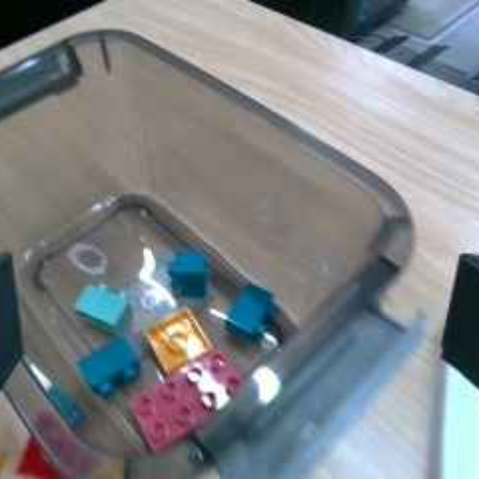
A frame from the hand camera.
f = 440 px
In camera coordinates, the red plate @ (190, 388) has a depth of 24.8 centimeters.
Measured across, the orange tile @ (176, 336) comes to 3.3 centimeters.
The actual distance between the red plate @ (190, 388) and the orange tile @ (176, 336) is close to 3.4 centimeters.
